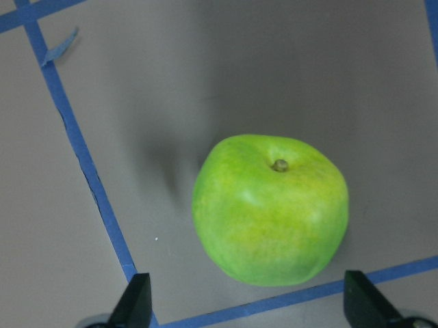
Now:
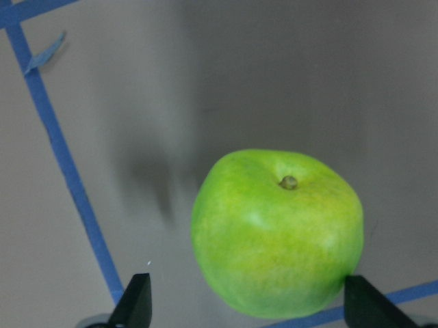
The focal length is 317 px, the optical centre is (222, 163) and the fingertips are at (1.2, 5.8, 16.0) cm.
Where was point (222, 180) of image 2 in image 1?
[218, 161]
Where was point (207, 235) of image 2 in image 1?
[205, 211]
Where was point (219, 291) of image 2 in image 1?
[216, 260]
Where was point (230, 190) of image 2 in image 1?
[226, 171]
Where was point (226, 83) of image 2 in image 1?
[226, 73]
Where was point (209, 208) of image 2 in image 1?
[206, 187]
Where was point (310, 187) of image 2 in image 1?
[299, 170]
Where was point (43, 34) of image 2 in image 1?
[58, 30]
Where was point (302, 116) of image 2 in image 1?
[296, 103]
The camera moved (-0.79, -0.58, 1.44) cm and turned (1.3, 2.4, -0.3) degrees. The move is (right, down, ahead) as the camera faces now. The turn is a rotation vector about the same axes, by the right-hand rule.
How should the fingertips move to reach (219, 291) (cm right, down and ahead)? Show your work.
Match in image 1: (216, 260)
Lens distortion: small
Without the rotation = (216, 260) rotated by (-1.3, -2.4, 0.3) degrees = (202, 268)
Disparity in y = 268 - 291 = -23 px
Pixels from centre = 268 - 163 = 105 px
Depth = (focal length * move down - pixels from centre * move ahead) / disparity = (317 * (-0.58) - 105 * 1.44) / (-23) = (-183.86 - 151.2) / (-23) = -335.06 / (-23) = 14.6 cm
Right of the camera = (x - centre x) * depth / focal length = (219 - 222) * 14.6 / 317 = -0.1 cm
Down from the camera = (y - centre y) * depth / focal length = (291 - 163) * 14.6 / 317 = 5.9 cm
Offset = (right, down, depth) - fingertips = (-0.1, 5.9, 14.6) - (1.2, 5.8, 16.0) = (-1.3, 0.1, -1.4) cm
Between the fingers? yes
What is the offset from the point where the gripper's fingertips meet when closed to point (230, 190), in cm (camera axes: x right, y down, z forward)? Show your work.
Match in image 1: (226, 171)
Lens distortion: small
Without the rotation = (226, 171) rotated by (-1.3, -2.4, 0.3) degrees = (213, 178)
Disparity in x = 213 - 230 = -17 px
Pixels from centre = 213 - 222 = -9 px
Depth = (focal length * move right - pixels from centre * move ahead) / disparity = (317 * (-0.79) - (-9) * 1.44) / (-17) = (-250.43 - (-12.96)) / (-17) = -237.47 / (-17) = 14.0 cm
Right of the camera = (x - centre x) * depth / focal length = (230 - 222) * 14.0 / 317 = 0.4 cm
Down from the camera = (y - centre y) * depth / focal length = (190 - 163) * 14.0 / 317 = 1.2 cm
Offset = (right, down, depth) - fingertips = (0.4, 1.2, 14.0) - (1.2, 5.8, 16.0) = (-0.8, -4.6, -2.0) cm
Between the fingers? no
